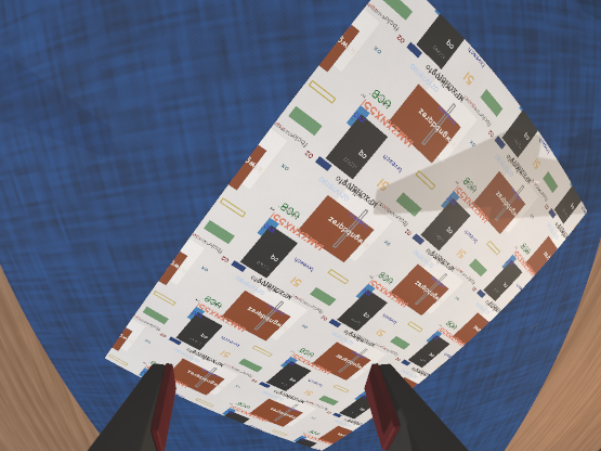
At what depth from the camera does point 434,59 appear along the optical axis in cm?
16.7

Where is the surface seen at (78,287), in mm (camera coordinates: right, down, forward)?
(-138, 41, 203)

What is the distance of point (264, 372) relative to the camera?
24.7cm

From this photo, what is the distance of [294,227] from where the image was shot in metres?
0.199

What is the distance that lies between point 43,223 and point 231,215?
11.3 cm

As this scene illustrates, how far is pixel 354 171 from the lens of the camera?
0.189 meters

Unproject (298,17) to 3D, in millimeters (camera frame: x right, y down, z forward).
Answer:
(1, -94, 153)

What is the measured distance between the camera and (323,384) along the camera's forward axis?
10.20 inches

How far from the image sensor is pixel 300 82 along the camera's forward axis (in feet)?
0.547

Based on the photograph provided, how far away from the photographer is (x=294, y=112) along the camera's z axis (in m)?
0.172

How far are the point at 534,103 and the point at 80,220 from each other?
0.268m

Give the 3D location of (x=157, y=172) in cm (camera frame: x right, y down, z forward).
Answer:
(-7.2, -2.6, 17.8)

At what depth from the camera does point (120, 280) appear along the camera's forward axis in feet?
0.668

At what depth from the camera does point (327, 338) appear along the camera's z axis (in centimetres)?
23.8

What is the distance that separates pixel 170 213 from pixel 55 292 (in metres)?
0.104
